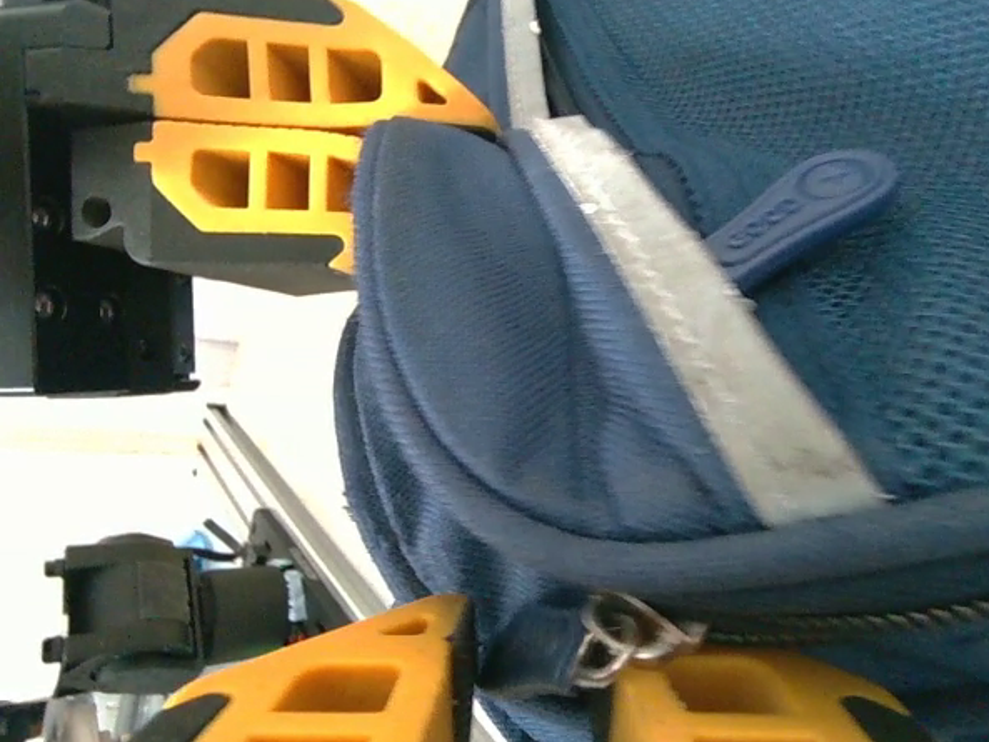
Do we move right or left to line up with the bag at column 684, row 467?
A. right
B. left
A
